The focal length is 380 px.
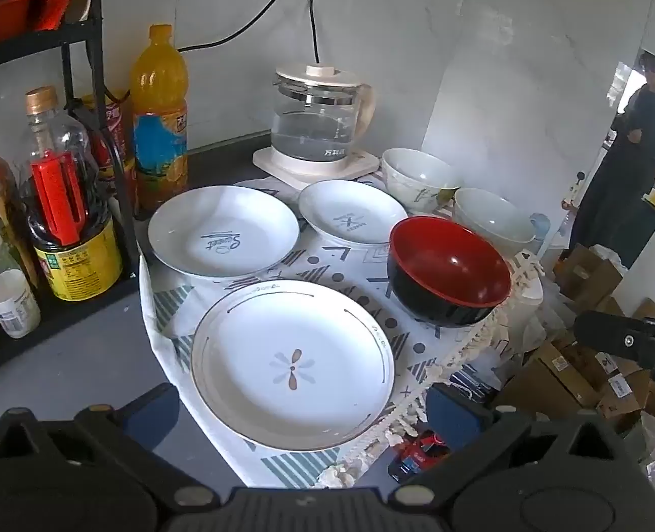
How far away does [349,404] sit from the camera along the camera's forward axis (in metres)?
0.362

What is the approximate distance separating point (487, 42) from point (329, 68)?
0.775 metres

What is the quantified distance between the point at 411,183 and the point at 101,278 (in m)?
0.487

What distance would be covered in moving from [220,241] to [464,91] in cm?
105.8

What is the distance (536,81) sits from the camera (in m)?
0.958

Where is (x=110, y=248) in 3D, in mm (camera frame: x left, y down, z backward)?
(243, -23, -375)

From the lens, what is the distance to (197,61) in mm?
528

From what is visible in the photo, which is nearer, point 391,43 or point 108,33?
point 108,33

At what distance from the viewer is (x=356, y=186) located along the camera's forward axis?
2.137 feet

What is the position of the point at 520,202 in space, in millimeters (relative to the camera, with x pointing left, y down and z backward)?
(-674, -231, -1185)

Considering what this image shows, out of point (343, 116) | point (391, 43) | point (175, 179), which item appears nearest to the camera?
point (175, 179)

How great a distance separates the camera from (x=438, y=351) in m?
0.449

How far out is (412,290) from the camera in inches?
16.57

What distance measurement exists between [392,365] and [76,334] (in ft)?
1.182

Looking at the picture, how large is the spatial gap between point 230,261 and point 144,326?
14.5 centimetres

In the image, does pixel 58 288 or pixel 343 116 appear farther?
pixel 343 116

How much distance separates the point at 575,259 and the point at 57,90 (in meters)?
1.814

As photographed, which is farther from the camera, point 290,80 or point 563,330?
point 563,330

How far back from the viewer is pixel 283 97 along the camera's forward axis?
1.950 feet

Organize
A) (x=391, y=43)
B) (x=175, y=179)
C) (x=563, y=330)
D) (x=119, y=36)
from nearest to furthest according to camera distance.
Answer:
(x=119, y=36) < (x=175, y=179) < (x=391, y=43) < (x=563, y=330)

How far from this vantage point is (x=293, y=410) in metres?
0.348

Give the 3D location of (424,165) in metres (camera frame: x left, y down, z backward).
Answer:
(-0.195, -0.202, -0.722)

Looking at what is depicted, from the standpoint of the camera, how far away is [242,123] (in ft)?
2.248
